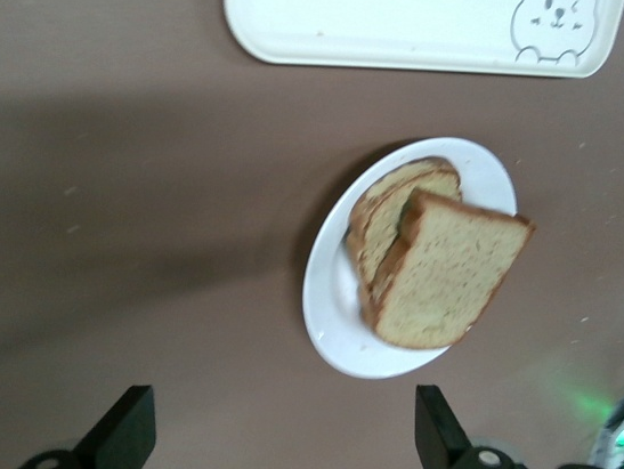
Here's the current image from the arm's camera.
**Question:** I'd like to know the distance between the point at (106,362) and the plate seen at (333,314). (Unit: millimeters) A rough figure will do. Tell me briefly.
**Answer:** 174 millimetres

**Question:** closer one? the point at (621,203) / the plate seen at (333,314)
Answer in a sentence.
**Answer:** The plate seen at (333,314) is nearer.

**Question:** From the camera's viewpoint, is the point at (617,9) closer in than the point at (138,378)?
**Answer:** No

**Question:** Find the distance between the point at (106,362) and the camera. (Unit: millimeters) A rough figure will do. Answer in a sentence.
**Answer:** It's 310 millimetres away.

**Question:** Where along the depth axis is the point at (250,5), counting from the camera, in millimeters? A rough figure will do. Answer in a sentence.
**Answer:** I'd say 266 millimetres.

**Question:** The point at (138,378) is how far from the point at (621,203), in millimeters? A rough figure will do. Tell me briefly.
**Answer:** Around 570 millimetres, point to point.

